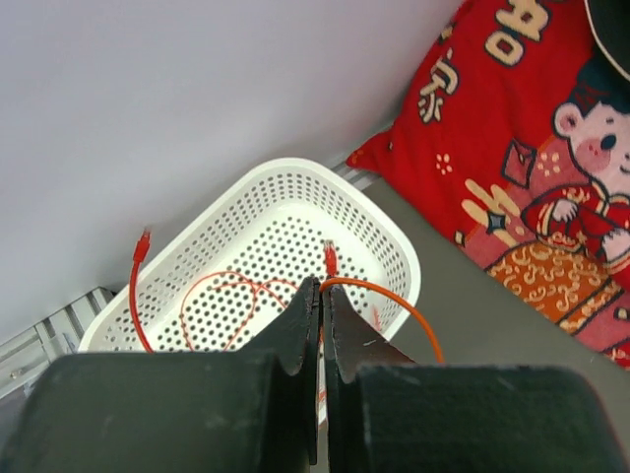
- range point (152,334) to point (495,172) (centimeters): 45.1
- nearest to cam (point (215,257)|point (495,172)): point (495,172)
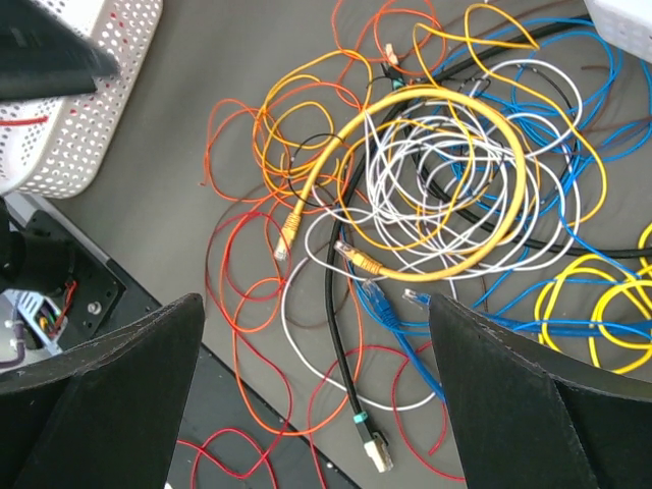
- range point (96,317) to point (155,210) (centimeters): 13.3
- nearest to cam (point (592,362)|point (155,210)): point (592,362)
